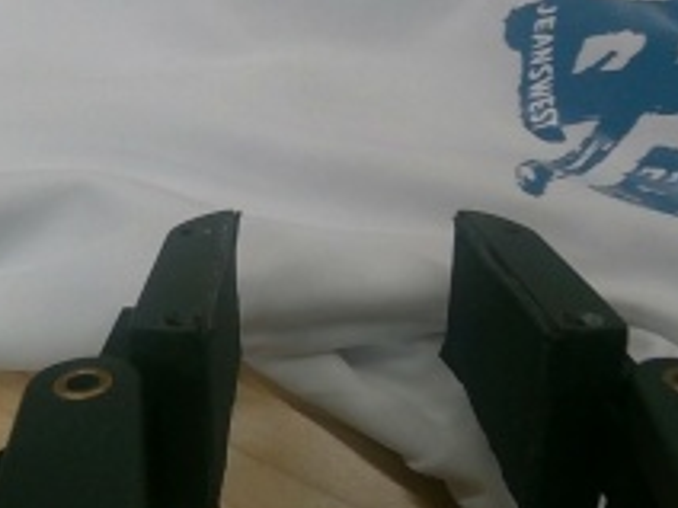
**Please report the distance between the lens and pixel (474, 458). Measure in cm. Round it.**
9 centimeters

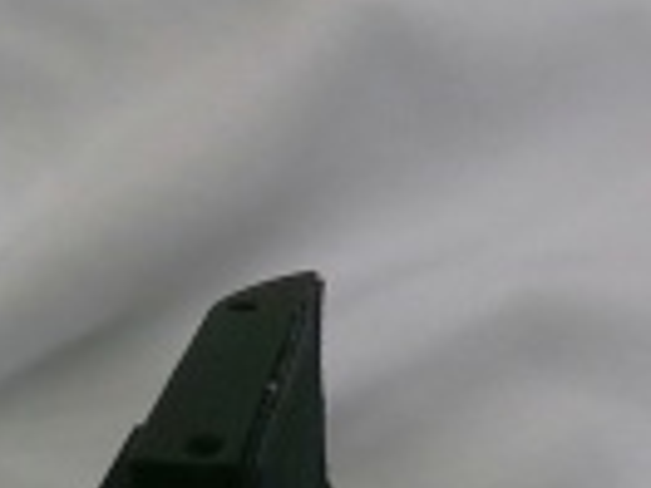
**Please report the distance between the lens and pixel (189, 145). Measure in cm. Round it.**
13 centimeters

